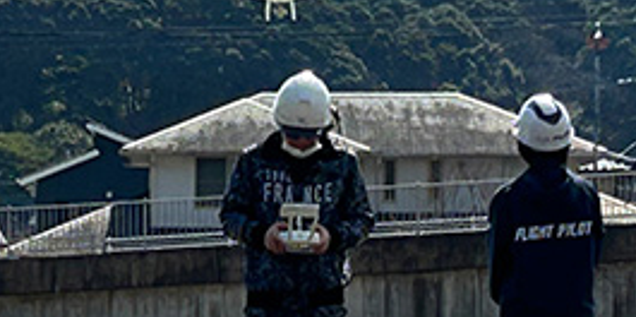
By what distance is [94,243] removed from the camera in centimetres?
5544

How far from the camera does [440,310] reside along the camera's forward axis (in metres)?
51.2

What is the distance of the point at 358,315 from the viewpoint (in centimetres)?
5144

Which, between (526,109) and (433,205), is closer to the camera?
(526,109)

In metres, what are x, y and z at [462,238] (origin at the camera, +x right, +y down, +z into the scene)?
(3.01, 1.68, 50.76)

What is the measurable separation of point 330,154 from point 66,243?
44984 mm

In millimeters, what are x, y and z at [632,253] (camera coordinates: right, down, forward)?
(6556, 1976, 50590)

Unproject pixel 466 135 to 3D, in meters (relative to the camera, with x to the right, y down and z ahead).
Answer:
(4.53, -0.69, 74.04)

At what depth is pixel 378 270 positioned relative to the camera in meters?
51.3

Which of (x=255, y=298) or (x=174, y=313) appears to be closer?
(x=255, y=298)

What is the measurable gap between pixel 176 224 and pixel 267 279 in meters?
50.0

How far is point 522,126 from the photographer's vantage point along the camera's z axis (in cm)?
1158

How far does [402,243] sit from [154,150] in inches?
683

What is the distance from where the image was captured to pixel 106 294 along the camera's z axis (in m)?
51.2

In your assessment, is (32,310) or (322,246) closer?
(322,246)

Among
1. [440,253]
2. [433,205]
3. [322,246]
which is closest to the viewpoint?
[322,246]

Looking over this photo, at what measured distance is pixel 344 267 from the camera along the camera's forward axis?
11344 millimetres

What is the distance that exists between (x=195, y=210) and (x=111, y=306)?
1062cm

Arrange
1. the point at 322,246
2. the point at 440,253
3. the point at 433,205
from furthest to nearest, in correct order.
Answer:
1. the point at 433,205
2. the point at 440,253
3. the point at 322,246

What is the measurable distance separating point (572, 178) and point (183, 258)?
39899 millimetres

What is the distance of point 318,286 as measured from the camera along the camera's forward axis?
11258 mm

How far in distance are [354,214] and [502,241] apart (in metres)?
0.71

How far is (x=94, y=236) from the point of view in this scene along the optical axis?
55446 mm
